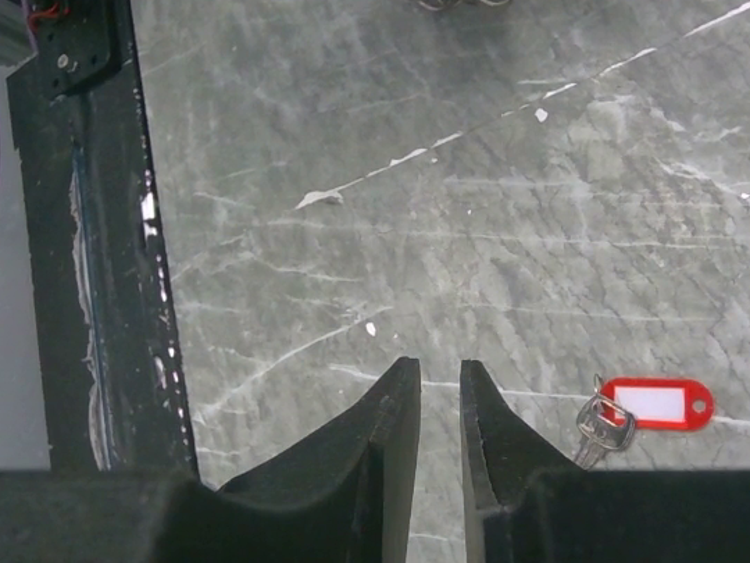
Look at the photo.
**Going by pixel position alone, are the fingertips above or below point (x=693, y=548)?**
The fingertips appear above point (x=693, y=548) in the frame.

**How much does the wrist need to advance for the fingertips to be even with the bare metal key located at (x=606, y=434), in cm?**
In the pointing direction, the distance still to close between the jaws and the bare metal key located at (x=606, y=434) is 4.8cm.

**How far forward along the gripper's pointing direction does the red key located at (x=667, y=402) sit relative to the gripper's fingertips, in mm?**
Depth-wise, along the approach, the red key located at (x=667, y=402) lies in front of the fingers by 55mm.

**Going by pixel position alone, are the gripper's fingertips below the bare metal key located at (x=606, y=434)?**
No.

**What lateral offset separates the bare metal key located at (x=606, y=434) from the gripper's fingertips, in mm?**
The lateral offset of the bare metal key located at (x=606, y=434) from the gripper fingertips is 72mm right.

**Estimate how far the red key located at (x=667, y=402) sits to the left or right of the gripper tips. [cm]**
I need to move sideways to line up with the red key located at (x=667, y=402), and the move is 9.7cm right.

